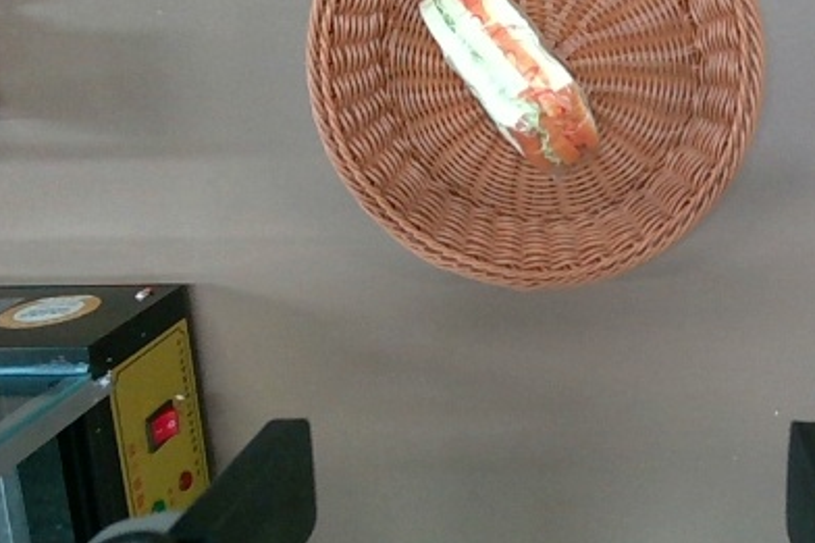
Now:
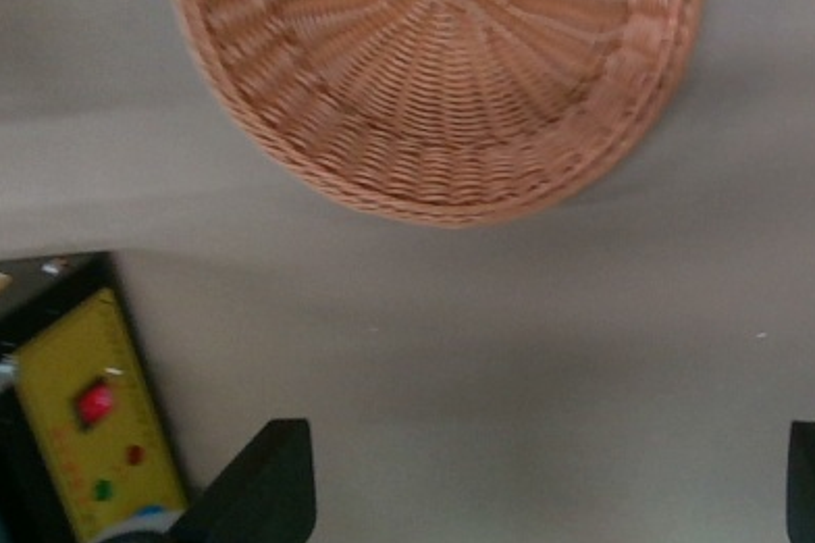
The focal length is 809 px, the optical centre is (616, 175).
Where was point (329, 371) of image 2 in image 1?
[374, 415]
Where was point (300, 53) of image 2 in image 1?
[398, 122]
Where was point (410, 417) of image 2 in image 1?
[444, 466]
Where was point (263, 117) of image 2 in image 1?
[365, 175]
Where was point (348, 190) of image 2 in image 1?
[431, 247]
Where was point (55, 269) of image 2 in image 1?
[142, 297]
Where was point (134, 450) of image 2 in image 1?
[185, 475]
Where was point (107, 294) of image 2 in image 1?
[183, 324]
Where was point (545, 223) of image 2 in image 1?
[594, 294]
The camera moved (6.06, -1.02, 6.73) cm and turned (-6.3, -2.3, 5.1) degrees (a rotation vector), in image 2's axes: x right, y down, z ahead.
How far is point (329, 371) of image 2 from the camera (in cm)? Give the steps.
Match in image 1: (374, 415)
Lens distortion: small
Without the rotation = (374, 415) rotated by (6.3, 2.3, -5.1) degrees = (432, 337)
Disparity in x = 432 − 329 = 103 px
Pixels from centre = 432 − 616 = -184 px
Depth = (focal length × move right − pixels from centre × move ahead) ÷ disparity = (809 × 6.06 − (-184) × 6.73) ÷ 103 = (4902.54 − (-1238.32)) ÷ 103 = 6140.86 ÷ 103 = 59.6 cm
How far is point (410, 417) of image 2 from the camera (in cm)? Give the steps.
Match in image 1: (444, 466)
Lens distortion: small
Without the rotation = (444, 466) rotated by (6.3, 2.3, -5.1) degrees = (504, 379)
Disparity in x = 504 − 410 = 94 px
Pixels from centre = 504 − 616 = -112 px
Depth = (focal length × move right − pixels from centre × move ahead) ÷ disparity = (809 × 6.06 − (-112) × 6.73) ÷ 94 = (4902.54 − (-753.76)) ÷ 94 = 5656.3 ÷ 94 = 60.2 cm
